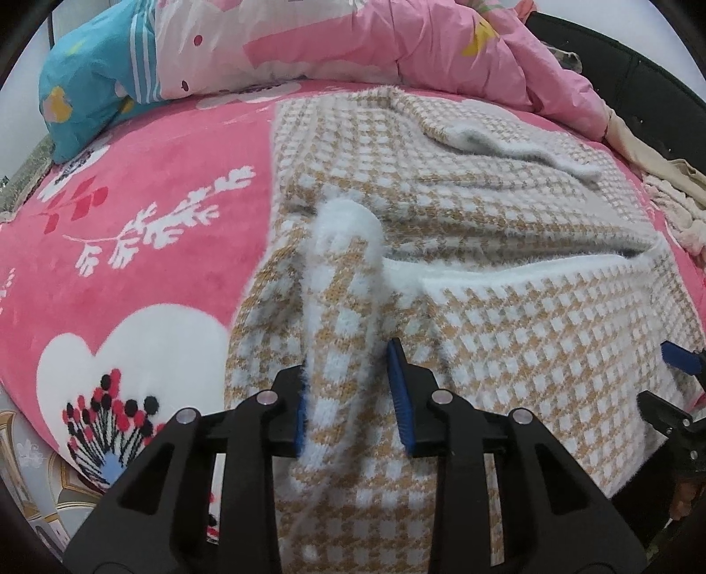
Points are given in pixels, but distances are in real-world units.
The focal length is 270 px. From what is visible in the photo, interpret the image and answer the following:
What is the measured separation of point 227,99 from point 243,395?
474 mm

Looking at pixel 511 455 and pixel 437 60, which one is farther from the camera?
pixel 437 60

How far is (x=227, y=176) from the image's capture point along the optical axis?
20.1 centimetres

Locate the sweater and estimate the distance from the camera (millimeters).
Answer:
(344, 336), 83 millimeters

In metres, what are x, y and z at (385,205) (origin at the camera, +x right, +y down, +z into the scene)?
(0.016, -0.040, 0.138)

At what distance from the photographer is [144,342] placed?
119mm

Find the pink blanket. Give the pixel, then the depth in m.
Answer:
(133, 247), 0.156 m

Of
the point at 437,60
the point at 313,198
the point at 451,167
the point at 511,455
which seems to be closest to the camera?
the point at 511,455

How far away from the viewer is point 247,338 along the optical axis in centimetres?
11.3

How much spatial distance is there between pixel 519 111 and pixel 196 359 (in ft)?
1.92

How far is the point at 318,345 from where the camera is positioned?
85 millimetres

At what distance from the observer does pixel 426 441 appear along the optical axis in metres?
0.06

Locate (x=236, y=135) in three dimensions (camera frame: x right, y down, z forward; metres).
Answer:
(-0.130, -0.161, 0.248)

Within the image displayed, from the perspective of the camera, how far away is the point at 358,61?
1.078 feet

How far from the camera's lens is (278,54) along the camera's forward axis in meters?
0.30

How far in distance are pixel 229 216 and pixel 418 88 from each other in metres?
0.40

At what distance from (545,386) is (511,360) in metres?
0.02

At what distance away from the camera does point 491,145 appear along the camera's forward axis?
0.18 m

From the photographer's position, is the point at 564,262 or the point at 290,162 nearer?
the point at 564,262
